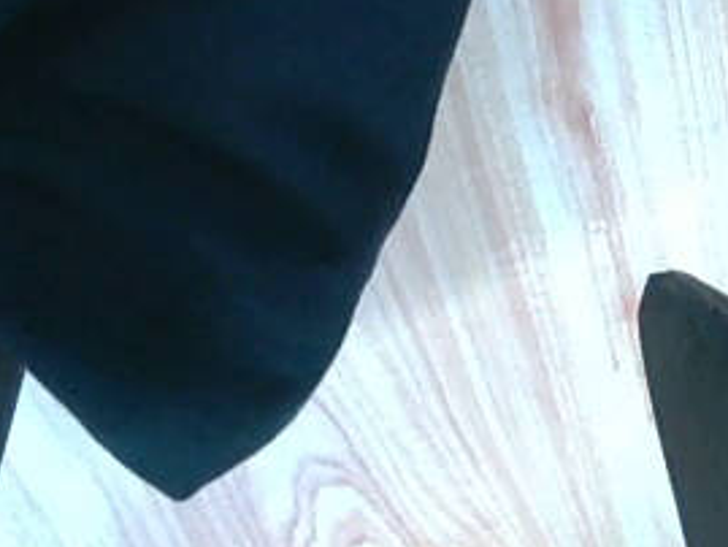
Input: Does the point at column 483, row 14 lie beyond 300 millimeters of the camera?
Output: No
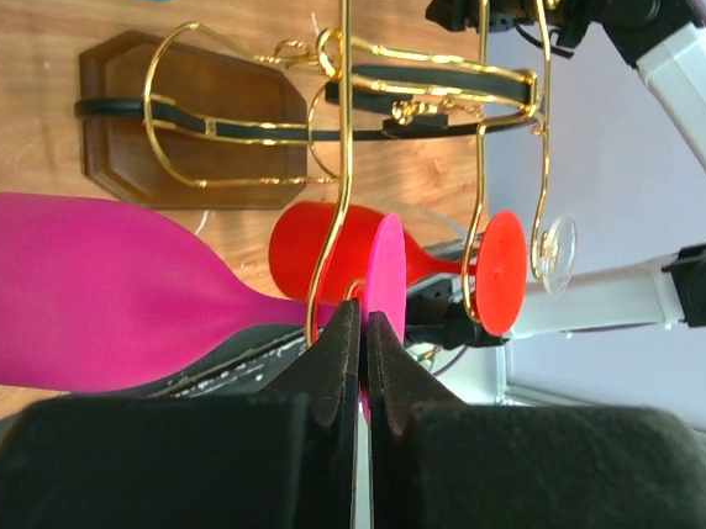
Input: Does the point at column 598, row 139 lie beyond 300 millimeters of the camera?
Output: Yes
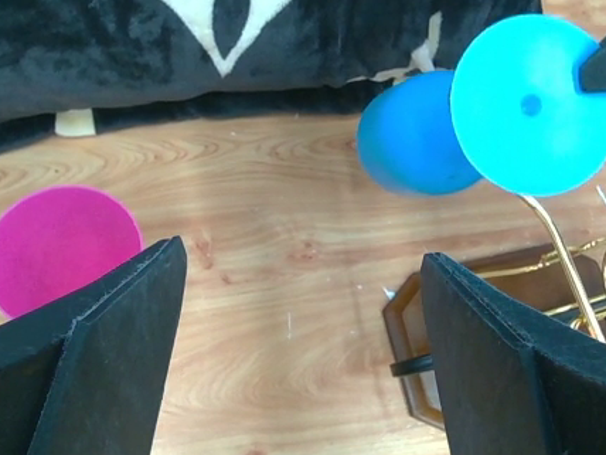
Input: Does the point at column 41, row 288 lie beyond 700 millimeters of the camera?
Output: No
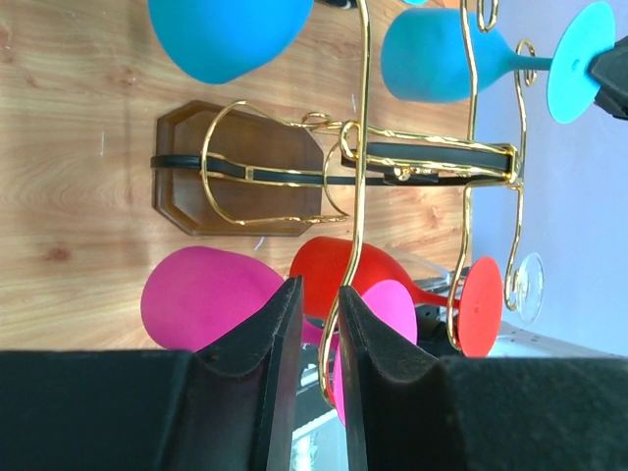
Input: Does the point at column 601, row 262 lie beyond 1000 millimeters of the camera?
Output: No
